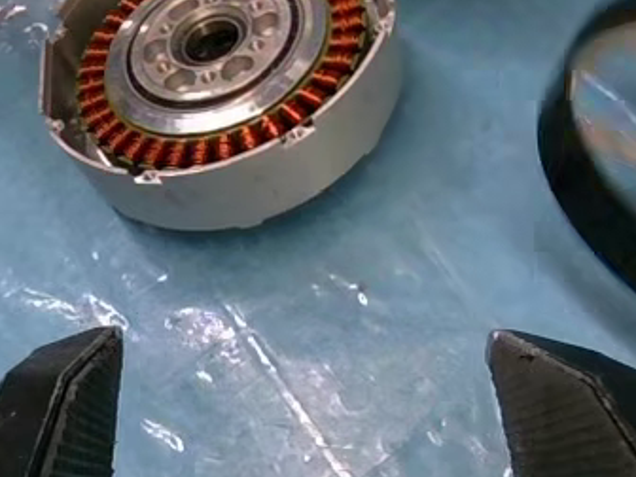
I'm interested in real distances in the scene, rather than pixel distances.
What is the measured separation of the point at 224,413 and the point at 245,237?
0.158 feet

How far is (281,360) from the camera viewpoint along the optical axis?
0.18m

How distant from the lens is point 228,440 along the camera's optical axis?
169mm

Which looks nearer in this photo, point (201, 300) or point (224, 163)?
point (224, 163)

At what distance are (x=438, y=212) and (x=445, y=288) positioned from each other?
21 mm

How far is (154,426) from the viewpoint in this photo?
175mm

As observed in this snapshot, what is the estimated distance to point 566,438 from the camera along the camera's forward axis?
84 millimetres

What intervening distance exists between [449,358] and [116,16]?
12.8 centimetres

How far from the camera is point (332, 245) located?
0.19 metres

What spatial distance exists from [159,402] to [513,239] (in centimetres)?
9.2

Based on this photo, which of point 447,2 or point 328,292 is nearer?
point 328,292

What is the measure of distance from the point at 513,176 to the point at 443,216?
1.9 cm

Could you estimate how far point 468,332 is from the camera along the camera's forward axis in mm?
173

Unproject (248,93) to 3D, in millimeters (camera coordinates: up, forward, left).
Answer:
(33, 178, 16)

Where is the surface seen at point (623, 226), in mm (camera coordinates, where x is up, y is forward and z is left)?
(2, 149, -57)

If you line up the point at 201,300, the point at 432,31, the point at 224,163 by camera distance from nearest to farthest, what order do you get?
the point at 224,163 < the point at 201,300 < the point at 432,31

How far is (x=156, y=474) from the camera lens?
0.17 metres

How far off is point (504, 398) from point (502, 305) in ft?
0.24

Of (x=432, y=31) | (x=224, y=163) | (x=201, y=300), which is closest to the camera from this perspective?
(x=224, y=163)

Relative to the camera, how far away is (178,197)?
17.3cm

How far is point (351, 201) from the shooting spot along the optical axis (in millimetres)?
197

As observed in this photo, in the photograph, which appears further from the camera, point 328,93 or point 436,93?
point 436,93

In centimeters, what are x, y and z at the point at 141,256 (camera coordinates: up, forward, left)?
(-0.5, 20.3, 4.8)
